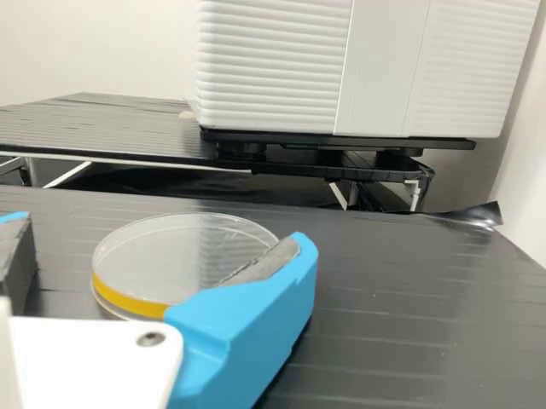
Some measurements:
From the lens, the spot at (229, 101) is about 37cm away.
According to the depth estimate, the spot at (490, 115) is 45cm from the camera.
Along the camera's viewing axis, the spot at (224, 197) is 84cm out.
